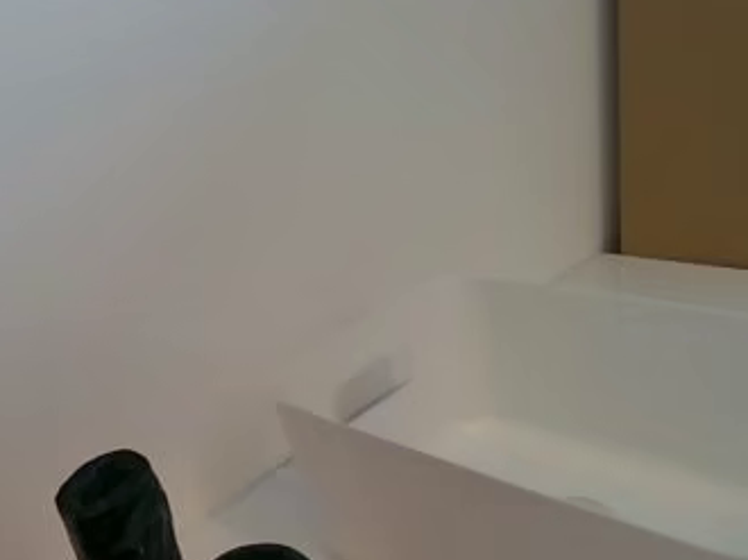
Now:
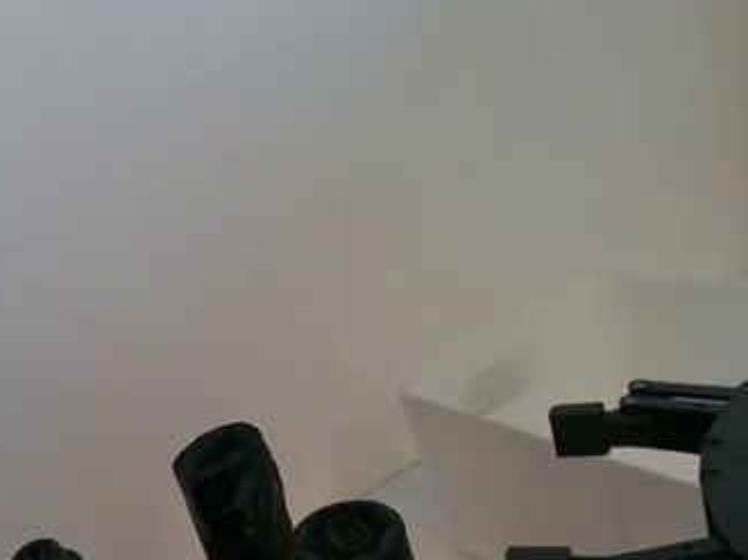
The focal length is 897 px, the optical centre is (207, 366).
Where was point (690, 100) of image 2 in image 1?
[532, 102]
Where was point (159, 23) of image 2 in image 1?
[22, 8]
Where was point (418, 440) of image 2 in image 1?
[295, 450]
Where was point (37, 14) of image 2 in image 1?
out of view
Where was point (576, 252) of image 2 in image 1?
[432, 249]
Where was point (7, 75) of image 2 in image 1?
out of view
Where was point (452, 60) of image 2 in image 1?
[319, 56]
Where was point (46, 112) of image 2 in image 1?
out of view
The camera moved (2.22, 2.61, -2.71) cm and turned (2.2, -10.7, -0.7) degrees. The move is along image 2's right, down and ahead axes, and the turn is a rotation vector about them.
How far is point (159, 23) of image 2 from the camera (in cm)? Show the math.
Same point in image 1: (22, 8)
Lens distortion: small
Without the rotation = (22, 8) rotated by (-2.2, 10.7, 0.7) degrees = (197, 53)
Disparity in x = 197 − 159 = 38 px
Pixels from centre = 197 − 207 = -10 px
Depth = (focal length × move right − pixels from centre × move ahead) ÷ disparity = (897 × 2.22 − (-10) × (-2.71)) ÷ 38 = (1991.34 − 27.1) ÷ 38 = 1964.24 ÷ 38 = 51.7 cm
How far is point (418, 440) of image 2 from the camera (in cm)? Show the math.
Same point in image 1: (295, 450)
Lens distortion: small
Without the rotation = (295, 450) rotated by (-2.2, 10.7, 0.7) degrees = (469, 491)
Disparity in x = 469 − 418 = 51 px
Pixels from centre = 469 − 207 = 262 px
Depth = (focal length × move right − pixels from centre × move ahead) ÷ disparity = (897 × 2.22 − 262 × (-2.71)) ÷ 51 = (1991.34 − (-710.02)) ÷ 51 = 2701.36 ÷ 51 = 53.0 cm
